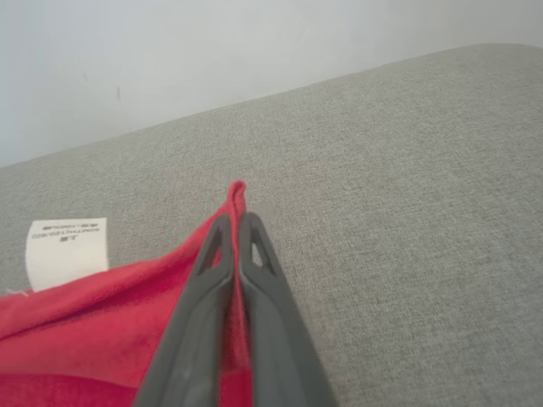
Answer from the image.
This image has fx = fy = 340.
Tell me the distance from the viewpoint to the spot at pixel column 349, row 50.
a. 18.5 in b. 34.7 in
a
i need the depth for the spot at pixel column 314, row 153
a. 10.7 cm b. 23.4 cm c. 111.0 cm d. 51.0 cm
b
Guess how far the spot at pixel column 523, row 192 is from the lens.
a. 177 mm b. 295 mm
a
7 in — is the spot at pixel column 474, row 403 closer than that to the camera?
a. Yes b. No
a
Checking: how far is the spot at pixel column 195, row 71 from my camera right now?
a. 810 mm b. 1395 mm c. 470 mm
c
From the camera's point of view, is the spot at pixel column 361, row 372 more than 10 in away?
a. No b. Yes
a
